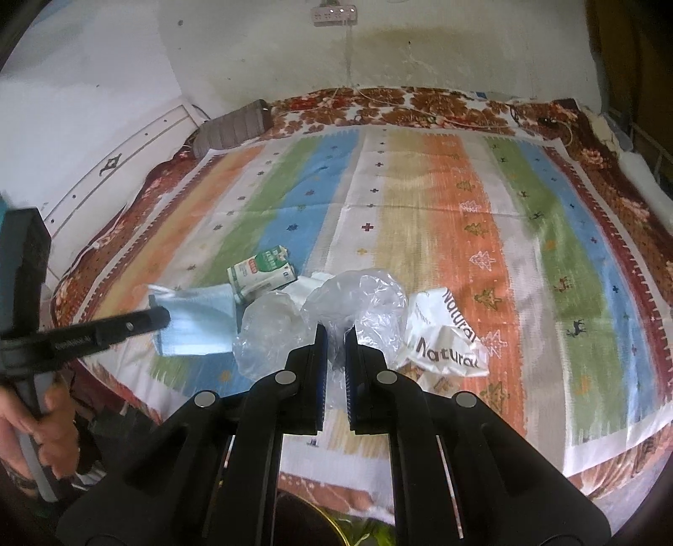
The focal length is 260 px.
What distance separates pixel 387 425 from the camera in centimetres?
6.8

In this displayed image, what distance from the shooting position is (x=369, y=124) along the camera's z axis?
78.0 centimetres

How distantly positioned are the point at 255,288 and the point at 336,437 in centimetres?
24.2

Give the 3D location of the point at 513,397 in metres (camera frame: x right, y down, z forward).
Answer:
(0.209, 0.153, 0.220)

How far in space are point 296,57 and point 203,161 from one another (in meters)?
0.628

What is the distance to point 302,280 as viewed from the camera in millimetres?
379

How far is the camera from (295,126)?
0.897m

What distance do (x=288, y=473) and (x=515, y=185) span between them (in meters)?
0.669

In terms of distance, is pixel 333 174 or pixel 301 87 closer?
pixel 333 174

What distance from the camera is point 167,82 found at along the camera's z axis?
0.961m

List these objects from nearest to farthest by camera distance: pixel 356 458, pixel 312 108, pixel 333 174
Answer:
pixel 356 458 → pixel 333 174 → pixel 312 108

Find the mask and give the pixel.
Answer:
(198, 324)

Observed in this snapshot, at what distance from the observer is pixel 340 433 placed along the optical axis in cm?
23.7

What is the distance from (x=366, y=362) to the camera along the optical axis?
0.091 meters

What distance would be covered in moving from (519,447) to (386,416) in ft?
0.140

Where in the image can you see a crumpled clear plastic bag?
(362, 298)

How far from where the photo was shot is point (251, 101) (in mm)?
1093

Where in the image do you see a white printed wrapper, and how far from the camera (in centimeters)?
(446, 336), 24.5 centimeters

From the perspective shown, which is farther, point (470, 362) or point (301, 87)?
point (301, 87)

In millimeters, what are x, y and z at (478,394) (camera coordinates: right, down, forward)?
(166, 146, 238)
